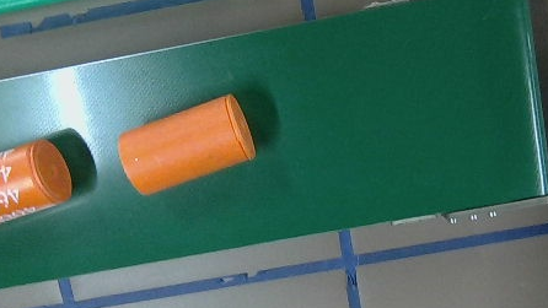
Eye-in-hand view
Set the gripper width for the orange cylinder at [202, 140]: how wide is it?
[A] 0.044 m
[B] 0.030 m
[C] 0.021 m
[D] 0.065 m
A
Report the depth value at the orange cylinder at [202, 140].
[A] 0.267 m
[B] 0.190 m
[C] 0.135 m
[D] 0.376 m
D
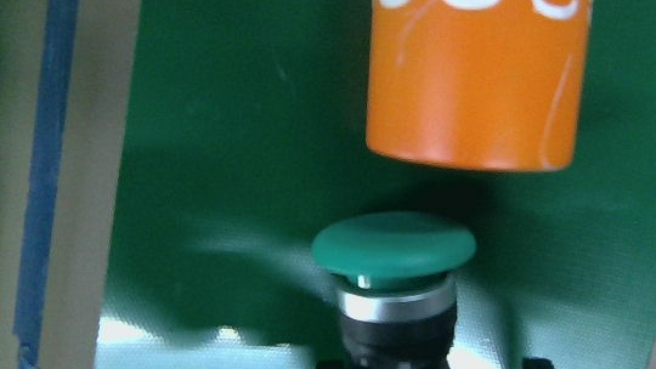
Report the depth value at the green button.
[A] 0.238 m
[B] 0.122 m
B
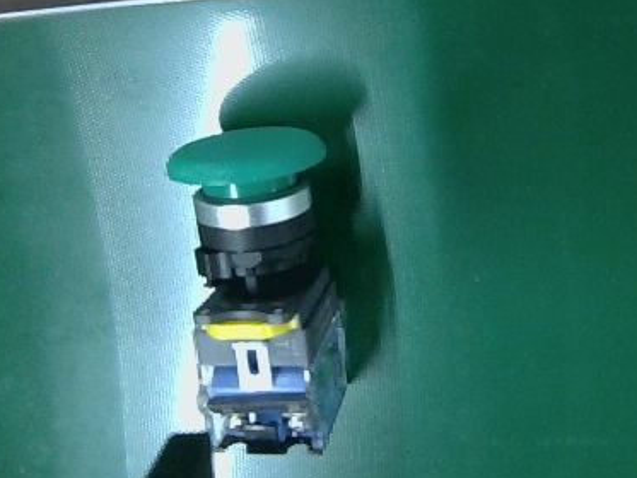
Report the depth value at the green button.
[A] 0.180 m
[B] 1.165 m
[C] 0.336 m
[D] 0.626 m
A
